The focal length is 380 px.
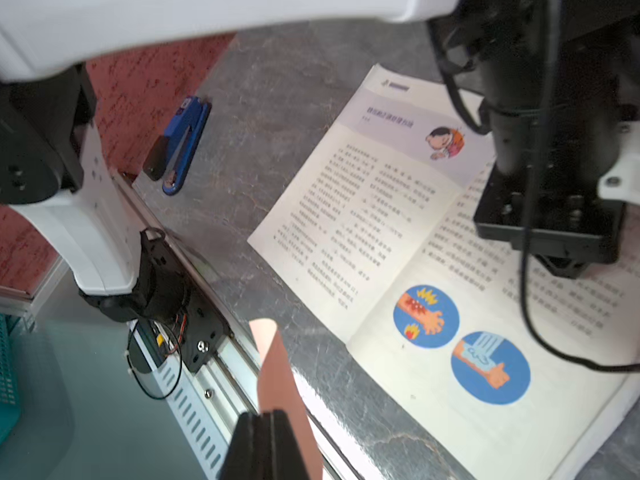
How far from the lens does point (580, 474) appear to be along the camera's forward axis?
1.022 feet

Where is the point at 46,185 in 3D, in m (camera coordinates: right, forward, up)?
(-0.139, 0.175, 0.026)

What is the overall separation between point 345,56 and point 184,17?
429 mm

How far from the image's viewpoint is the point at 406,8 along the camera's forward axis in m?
0.143

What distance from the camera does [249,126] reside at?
562 millimetres

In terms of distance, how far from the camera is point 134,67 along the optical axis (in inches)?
24.08

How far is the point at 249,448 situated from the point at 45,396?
0.672m

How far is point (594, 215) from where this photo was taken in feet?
0.770

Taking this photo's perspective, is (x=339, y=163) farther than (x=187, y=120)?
No

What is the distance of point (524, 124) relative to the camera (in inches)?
8.47

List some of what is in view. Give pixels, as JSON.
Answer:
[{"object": "note", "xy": [274, 370]}]

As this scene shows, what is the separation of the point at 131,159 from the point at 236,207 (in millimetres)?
316

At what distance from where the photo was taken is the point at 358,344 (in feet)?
1.303

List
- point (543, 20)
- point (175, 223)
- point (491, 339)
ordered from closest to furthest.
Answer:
point (543, 20)
point (491, 339)
point (175, 223)

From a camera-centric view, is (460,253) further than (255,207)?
No

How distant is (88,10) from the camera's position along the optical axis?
0.122 meters

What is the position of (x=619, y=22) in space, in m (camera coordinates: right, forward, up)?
(0.130, 0.188, 0.090)

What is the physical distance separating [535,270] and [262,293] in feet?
0.890
